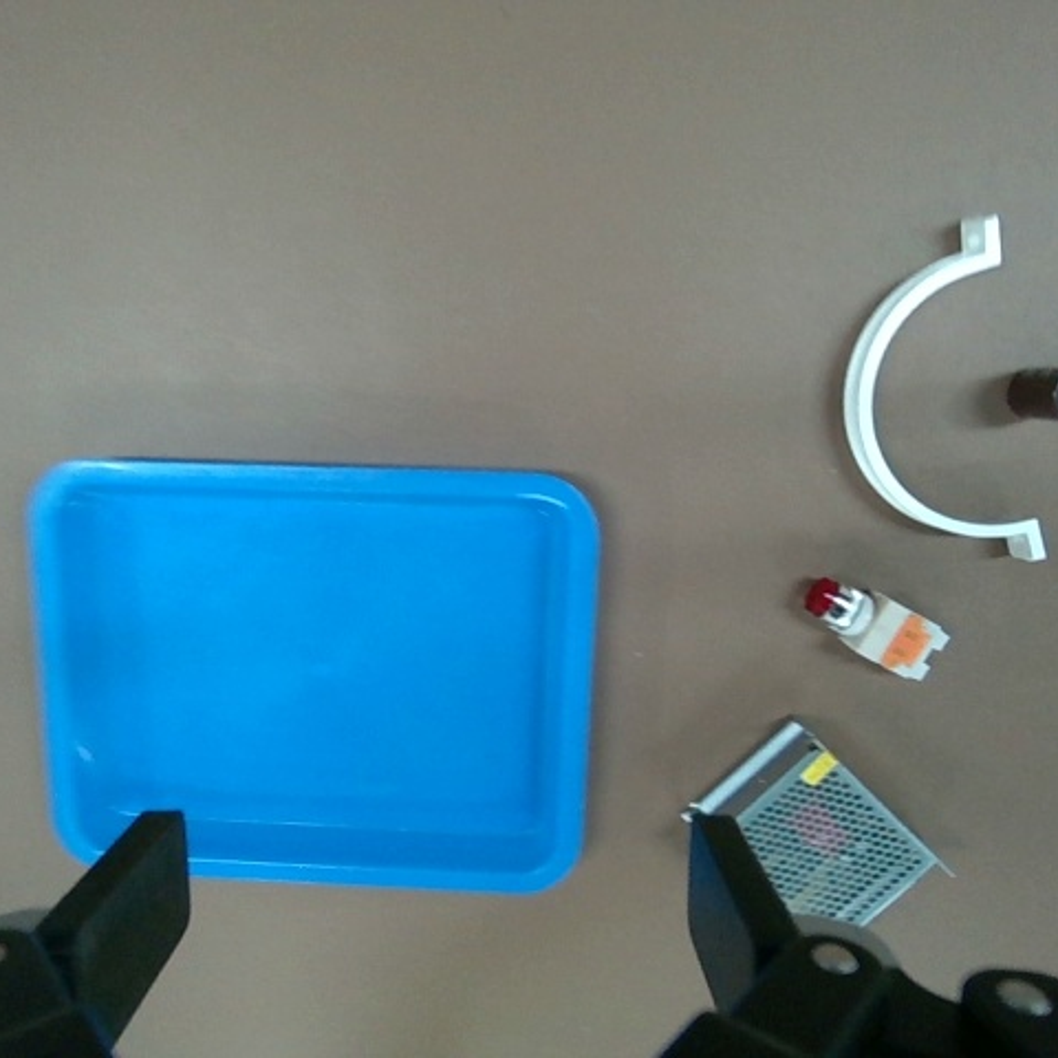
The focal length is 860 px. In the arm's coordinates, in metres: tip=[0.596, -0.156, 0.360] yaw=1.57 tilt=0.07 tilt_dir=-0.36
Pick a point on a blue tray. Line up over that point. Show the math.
Blue tray: pixel (331, 662)
Going straight down, the gripper lands at: (489, 551)
Gap right in the picture ≈ -0.100 m
Gap up in the picture ≈ -0.070 m
Picture right, in the arm's axes = (cos(yaw), sin(yaw)) = (cos(1.57), sin(1.57)) = (0.001, 1.000)
Picture up, in the arm's axes = (-sin(yaw), cos(yaw)) = (-1.000, 0.001)
Move = gap right * picture right + gap up * picture up = -0.100 * (0.001, 1.000) + (-0.070) * (-1.000, 0.001) = (0.070, -0.100) m
New position = tip + move = (0.596, -0.156) + (0.070, -0.100) = (0.666, -0.256) m
Length of the move = sqrt(0.070^2 + (-0.100)^2) = 0.122 m
Lined up to begin with (within 0.02 m)? 0.122 >= 0.02, so no
